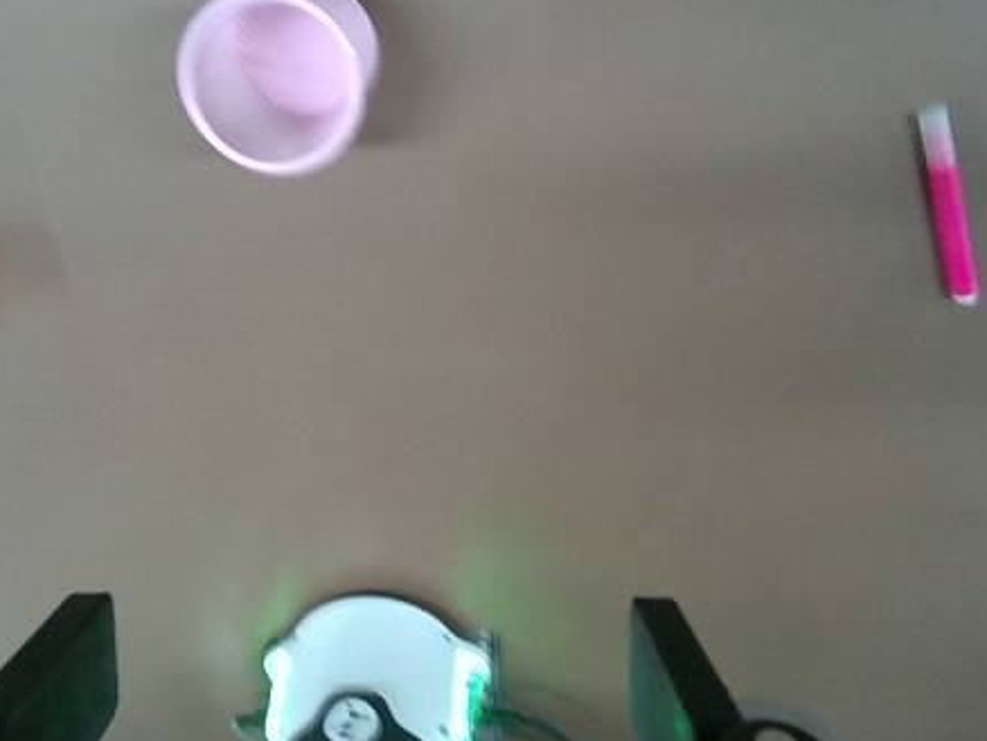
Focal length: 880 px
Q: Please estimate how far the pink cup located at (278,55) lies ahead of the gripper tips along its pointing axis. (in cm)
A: 36.0 centimeters
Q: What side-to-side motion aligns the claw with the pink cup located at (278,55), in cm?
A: Left by 7.7 centimeters
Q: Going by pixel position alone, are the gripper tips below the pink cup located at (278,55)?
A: Yes
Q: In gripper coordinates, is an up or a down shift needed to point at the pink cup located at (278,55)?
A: Up
